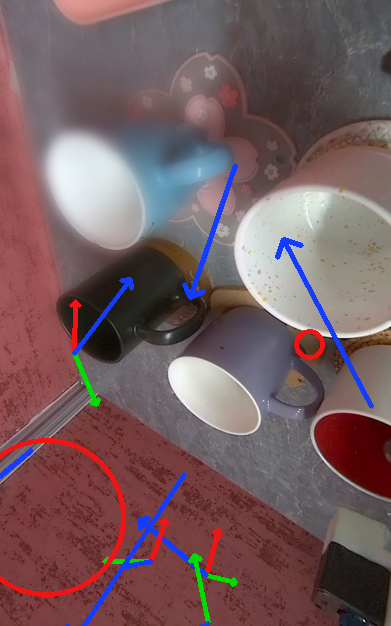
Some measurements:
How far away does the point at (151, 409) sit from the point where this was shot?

63.2 cm.

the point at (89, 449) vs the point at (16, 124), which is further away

The point at (89, 449).

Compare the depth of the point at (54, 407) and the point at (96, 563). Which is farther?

The point at (54, 407).

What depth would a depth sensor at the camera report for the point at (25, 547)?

60.3 cm.

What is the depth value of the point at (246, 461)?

55.4 cm.

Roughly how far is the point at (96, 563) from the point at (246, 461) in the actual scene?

25.9 cm.

